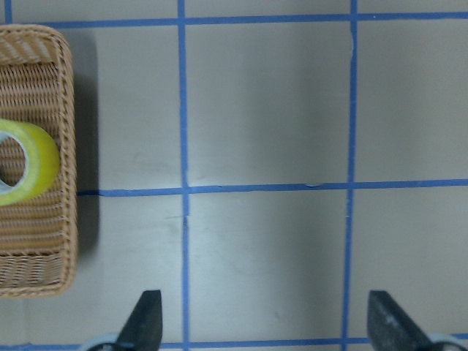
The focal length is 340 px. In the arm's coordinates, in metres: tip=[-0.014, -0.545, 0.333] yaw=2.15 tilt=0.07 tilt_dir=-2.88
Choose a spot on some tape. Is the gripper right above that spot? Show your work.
Tape: pixel (38, 145)
Where the gripper would land: (241, 204)
Error right in the picture ≈ -0.259 m
Error up in the picture ≈ 0.088 m
Picture right, in the arm's axes = (cos(yaw), sin(yaw)) = (cos(2.15), sin(2.15)) = (-0.547, 0.837)
Picture up, in the arm's axes = (-sin(yaw), cos(yaw)) = (-0.837, -0.547)
Move = error right × picture right + error up × picture up = -0.259 × (-0.547, 0.837) + 0.088 × (-0.837, -0.547) = (0.068, -0.265) m
Goal = tip + move = (-0.014, -0.545) + (0.068, -0.265) = (0.054, -0.810) m
Length of the move = √(0.068² + (-0.265)²) = 0.274 m
Lined up (within 0.02 m)? 0.274 ≥ 0.02, so no
